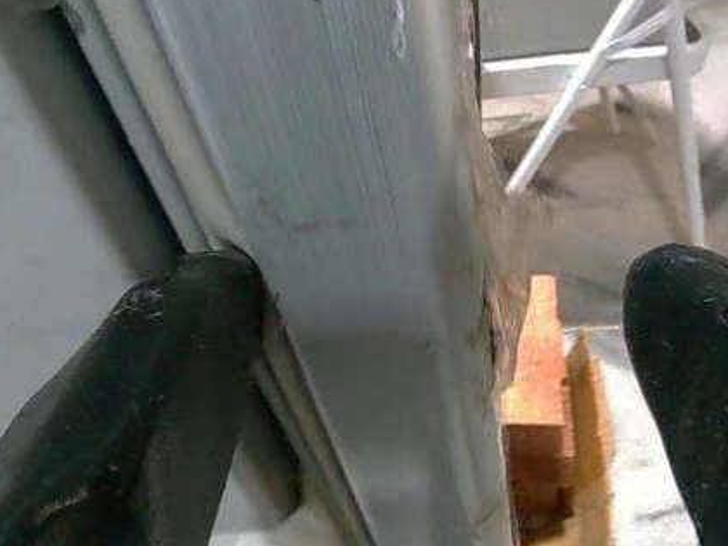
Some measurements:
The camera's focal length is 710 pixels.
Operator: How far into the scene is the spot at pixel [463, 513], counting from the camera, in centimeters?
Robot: 15.2
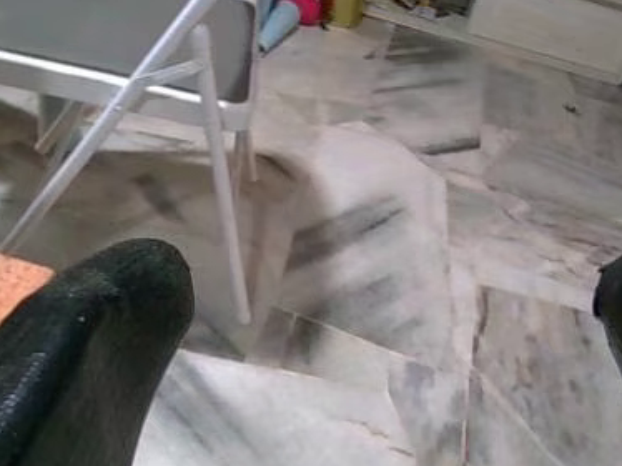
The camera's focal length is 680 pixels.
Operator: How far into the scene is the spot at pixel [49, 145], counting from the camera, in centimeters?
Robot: 128.1
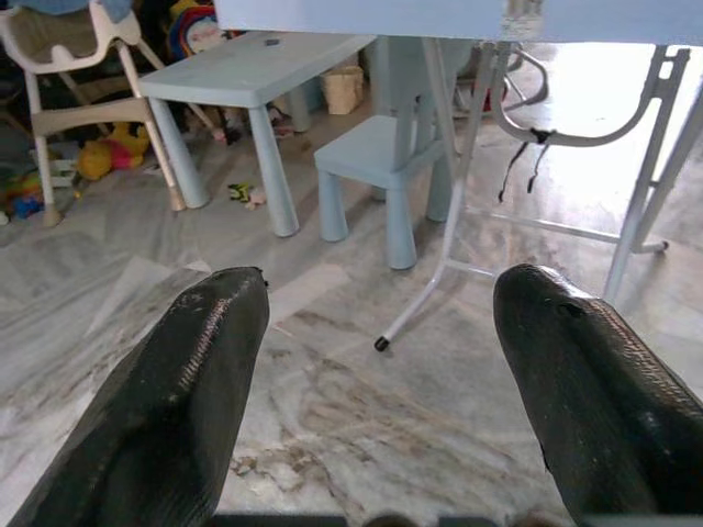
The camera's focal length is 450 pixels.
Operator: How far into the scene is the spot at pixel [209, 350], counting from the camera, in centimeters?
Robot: 6.6
